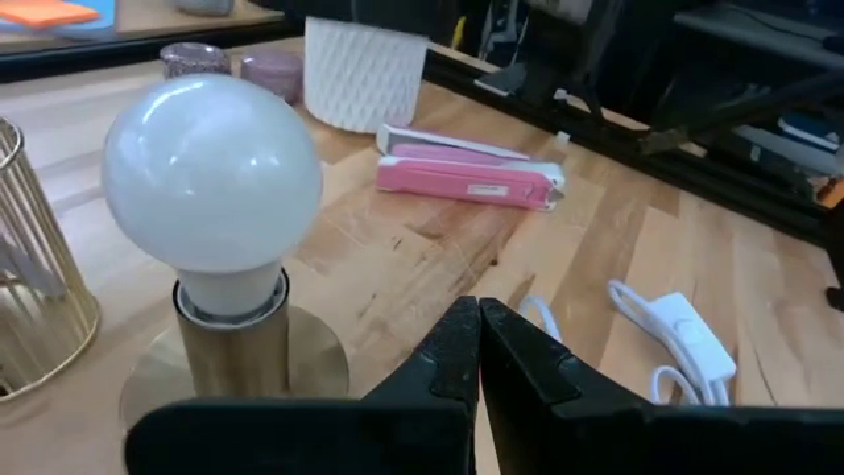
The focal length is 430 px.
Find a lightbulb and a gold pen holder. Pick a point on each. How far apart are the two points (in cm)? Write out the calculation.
Lightbulb: pixel (212, 172), depth: about 10.7 cm
Gold pen holder: pixel (48, 304), depth: about 18.2 cm
Offset in the image plane: about 11.8 cm
Depth offset = 18.2 - 10.7 = 7.5 cm
Straight-line distance = sqrt(offset in the image plane^2 + depth offset^2) = sqrt(11.8^2 + 7.5^2) = 14.0 cm
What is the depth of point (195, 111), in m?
0.109
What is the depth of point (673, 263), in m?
0.378
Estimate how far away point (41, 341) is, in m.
0.184
